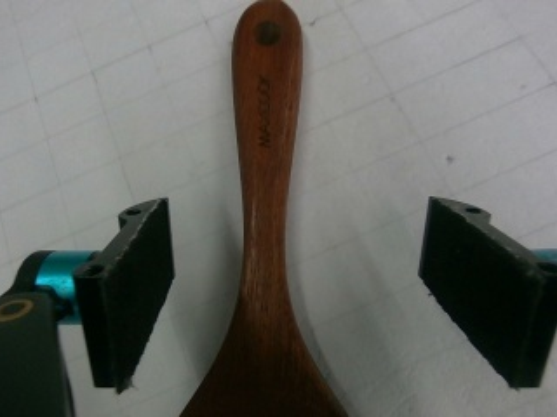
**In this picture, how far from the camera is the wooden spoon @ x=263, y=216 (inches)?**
~4.0 in

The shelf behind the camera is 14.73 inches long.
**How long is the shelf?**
The shelf is 14.73 inches long.

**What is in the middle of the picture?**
It is a wooden utensil with a long handle.

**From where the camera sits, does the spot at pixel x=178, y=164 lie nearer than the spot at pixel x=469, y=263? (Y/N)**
N

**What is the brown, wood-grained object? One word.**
Utensil

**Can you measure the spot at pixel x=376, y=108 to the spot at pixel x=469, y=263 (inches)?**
~2.7 in

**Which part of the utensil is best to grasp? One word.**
Handle

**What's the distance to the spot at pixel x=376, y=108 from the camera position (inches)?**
~5.1 in

